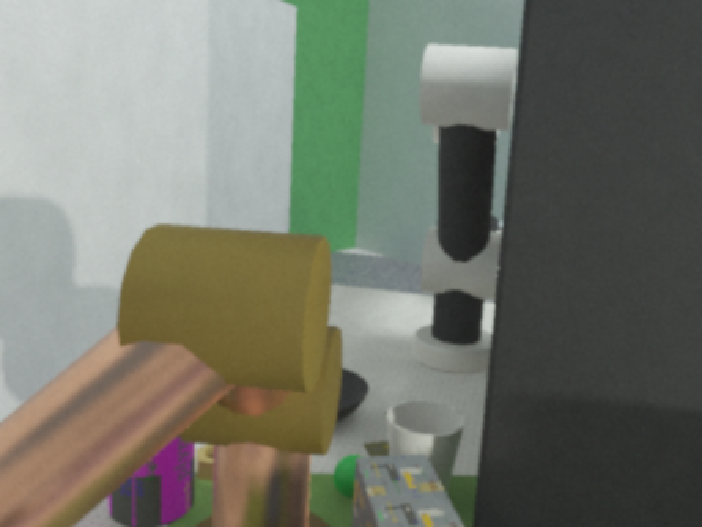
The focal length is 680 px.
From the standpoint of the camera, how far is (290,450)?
485 millimetres

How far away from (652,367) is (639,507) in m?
0.104

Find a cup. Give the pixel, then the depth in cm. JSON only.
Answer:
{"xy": [427, 422], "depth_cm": 69.7}

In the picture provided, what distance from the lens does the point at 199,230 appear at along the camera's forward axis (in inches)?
15.89

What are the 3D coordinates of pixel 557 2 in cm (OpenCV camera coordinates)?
(14.7, -18.5, 46.7)

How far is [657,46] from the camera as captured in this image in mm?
423

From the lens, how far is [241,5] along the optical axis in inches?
42.42

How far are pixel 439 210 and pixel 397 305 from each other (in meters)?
0.388

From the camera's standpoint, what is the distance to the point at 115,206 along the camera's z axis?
2.680 feet

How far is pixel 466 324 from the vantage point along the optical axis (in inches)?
38.79

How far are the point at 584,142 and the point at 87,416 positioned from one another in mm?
358

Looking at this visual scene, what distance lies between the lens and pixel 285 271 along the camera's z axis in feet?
1.219

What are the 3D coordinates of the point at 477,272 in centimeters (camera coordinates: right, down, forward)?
(17.8, 1.3, 94.9)

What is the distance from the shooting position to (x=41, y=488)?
0.367 m
